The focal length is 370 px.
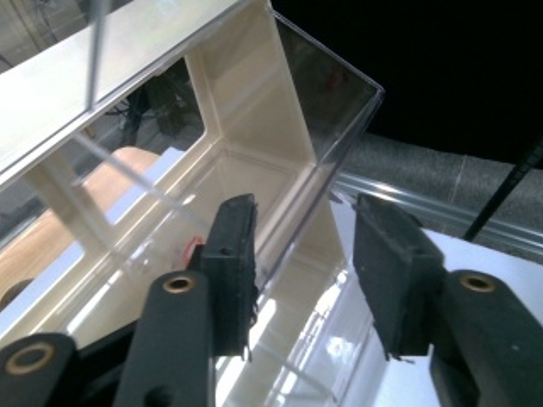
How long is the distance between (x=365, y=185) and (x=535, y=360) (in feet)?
3.979

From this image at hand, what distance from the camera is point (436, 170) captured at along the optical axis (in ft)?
4.080

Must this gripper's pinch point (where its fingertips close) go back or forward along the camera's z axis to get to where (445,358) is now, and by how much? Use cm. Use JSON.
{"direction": "back", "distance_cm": 4.4}

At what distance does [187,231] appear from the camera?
0.836 ft

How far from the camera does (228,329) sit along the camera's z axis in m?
0.077

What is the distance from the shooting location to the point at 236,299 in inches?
2.99

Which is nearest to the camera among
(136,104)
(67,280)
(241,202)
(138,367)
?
(138,367)

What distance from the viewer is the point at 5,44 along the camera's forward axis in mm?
1197

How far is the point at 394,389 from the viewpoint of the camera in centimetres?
28.9

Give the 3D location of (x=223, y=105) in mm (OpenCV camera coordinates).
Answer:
(-37, -75, 283)

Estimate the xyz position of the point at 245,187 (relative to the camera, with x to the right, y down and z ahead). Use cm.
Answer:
(-2.0, -1.2, 28.1)

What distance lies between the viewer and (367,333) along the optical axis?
1.050 feet

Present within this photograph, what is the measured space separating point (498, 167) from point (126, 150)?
1.179 m

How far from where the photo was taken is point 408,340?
7.7 cm

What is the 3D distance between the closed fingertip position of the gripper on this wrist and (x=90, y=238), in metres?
0.166

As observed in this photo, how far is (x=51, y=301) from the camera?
0.701 ft

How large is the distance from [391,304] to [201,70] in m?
0.232

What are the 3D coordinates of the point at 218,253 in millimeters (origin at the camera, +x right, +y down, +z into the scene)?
(-11, 10, 75)

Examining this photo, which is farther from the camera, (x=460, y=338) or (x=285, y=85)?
(x=285, y=85)

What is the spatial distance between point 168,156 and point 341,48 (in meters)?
0.733

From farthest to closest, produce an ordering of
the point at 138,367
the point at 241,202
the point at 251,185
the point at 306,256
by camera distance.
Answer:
the point at 306,256 → the point at 251,185 → the point at 241,202 → the point at 138,367

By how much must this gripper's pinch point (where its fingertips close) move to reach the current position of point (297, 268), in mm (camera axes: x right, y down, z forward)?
(18, 57, 251)

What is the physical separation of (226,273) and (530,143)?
1.232 meters

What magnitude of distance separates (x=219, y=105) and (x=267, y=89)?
0.053 metres

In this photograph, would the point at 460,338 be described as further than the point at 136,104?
No

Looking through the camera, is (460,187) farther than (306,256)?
Yes

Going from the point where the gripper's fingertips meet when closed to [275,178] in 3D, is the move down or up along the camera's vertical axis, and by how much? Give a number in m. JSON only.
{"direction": "up", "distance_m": 0.026}
